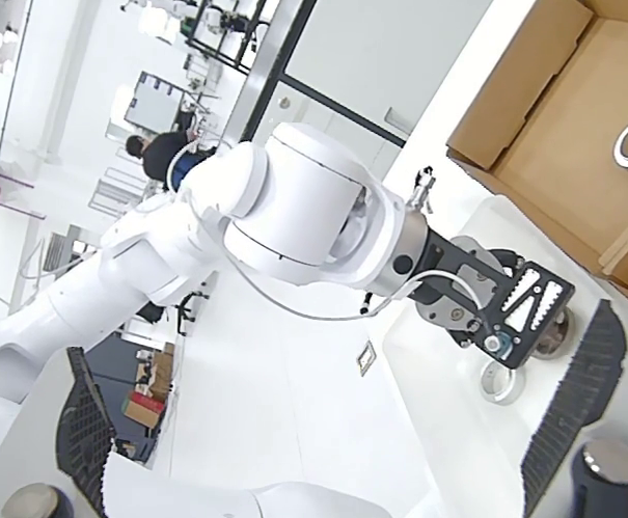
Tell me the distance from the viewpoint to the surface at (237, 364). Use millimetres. 3879 mm
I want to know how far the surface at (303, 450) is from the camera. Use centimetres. 238.4 cm
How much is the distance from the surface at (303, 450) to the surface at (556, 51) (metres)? 2.193 m
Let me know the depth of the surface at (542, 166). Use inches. 21.7 in
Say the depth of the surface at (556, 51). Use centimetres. 57.6 cm
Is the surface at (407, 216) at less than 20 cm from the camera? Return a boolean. False
